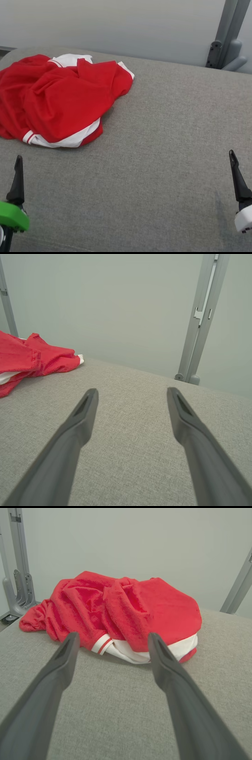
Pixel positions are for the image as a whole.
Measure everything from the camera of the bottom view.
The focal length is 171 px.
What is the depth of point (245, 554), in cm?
63.2
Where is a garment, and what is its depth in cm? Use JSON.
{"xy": [122, 609], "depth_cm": 24.4}
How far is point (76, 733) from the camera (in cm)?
18.4
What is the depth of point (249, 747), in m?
0.181
